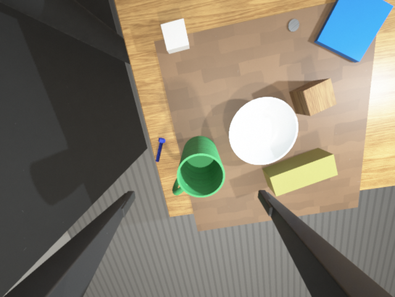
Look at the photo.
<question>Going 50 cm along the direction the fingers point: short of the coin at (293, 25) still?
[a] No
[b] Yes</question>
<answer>[a]</answer>
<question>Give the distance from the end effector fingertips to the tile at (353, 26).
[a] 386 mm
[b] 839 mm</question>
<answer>[a]</answer>
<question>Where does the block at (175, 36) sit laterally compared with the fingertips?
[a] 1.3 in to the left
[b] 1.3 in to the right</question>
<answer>[a]</answer>
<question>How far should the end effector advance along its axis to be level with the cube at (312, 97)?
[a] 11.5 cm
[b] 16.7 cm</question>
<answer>[b]</answer>
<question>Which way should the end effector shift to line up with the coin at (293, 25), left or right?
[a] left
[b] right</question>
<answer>[b]</answer>
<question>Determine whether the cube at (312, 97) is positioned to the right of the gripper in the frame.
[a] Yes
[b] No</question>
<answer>[a]</answer>
